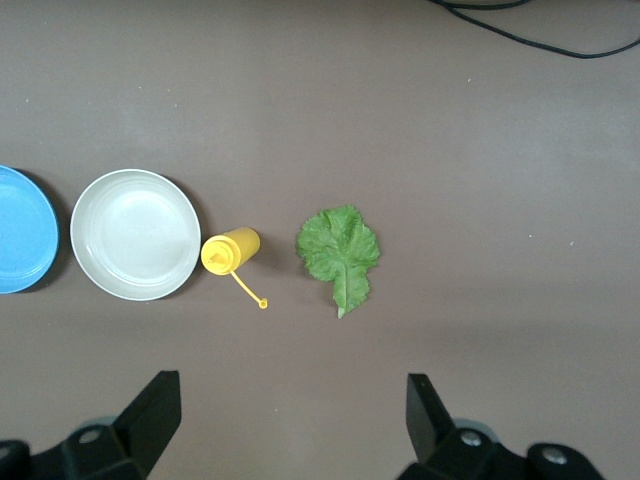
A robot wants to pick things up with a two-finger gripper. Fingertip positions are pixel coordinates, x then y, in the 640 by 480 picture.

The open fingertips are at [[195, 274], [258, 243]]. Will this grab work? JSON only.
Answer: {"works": true}

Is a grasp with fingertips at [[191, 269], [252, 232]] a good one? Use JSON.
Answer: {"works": true}

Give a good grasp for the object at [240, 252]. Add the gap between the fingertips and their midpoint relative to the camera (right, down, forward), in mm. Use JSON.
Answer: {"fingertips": [[204, 276], [239, 226]], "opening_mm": 76, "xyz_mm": [-121, 12, 466]}

